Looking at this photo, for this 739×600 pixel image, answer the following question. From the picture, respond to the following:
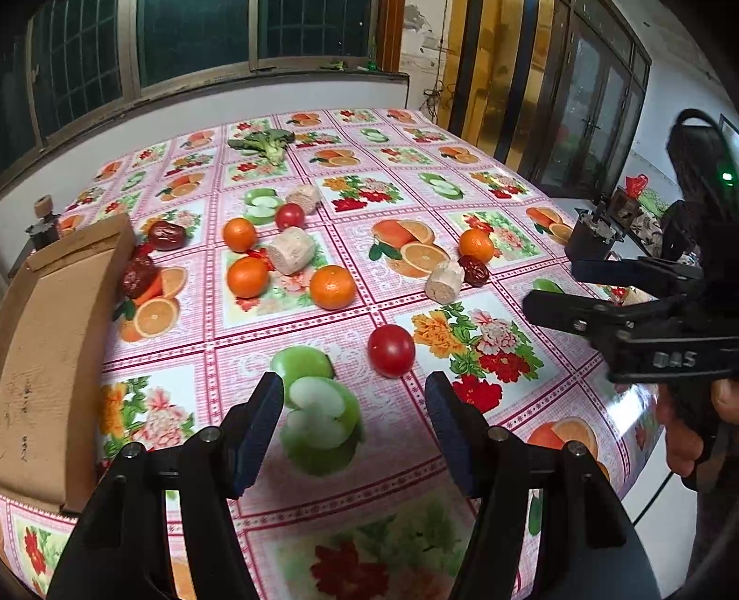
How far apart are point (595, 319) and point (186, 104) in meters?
1.493

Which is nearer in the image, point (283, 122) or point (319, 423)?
point (319, 423)

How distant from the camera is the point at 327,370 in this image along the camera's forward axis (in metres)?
0.178

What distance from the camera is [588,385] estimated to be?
0.556ft

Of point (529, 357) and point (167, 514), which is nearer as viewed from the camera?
point (167, 514)

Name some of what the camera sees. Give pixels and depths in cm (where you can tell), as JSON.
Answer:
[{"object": "cardboard box", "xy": [55, 347]}, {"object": "broccoli", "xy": [268, 142], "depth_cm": 40.2}, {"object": "red tomato", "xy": [391, 351], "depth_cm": 16.6}]

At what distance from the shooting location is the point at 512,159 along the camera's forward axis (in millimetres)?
1401

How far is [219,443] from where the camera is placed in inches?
2.65

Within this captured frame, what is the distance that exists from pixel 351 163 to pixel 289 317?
30.0cm

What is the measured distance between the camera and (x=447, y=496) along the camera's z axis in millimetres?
124

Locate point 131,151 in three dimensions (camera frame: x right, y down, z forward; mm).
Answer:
(-1112, -714, 870)

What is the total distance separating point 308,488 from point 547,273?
30.0 cm

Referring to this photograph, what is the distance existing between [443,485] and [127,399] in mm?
209

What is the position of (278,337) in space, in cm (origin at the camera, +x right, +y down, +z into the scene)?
(-6.3, 2.6, 19.2)

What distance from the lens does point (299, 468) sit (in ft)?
0.436

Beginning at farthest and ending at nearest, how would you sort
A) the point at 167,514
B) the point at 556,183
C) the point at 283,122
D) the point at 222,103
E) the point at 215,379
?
the point at 556,183, the point at 222,103, the point at 283,122, the point at 215,379, the point at 167,514

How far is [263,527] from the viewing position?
0.105 meters

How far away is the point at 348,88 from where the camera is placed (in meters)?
1.141
